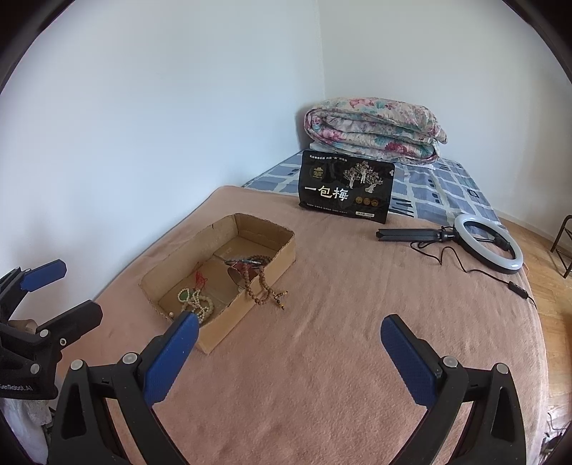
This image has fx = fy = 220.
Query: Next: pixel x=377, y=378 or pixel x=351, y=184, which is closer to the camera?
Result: pixel x=377, y=378
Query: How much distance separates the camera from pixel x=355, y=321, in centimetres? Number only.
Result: 31.5
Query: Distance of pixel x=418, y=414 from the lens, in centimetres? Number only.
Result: 18.3
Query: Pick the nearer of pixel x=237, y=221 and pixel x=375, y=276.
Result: pixel x=375, y=276
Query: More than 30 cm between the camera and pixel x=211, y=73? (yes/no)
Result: yes
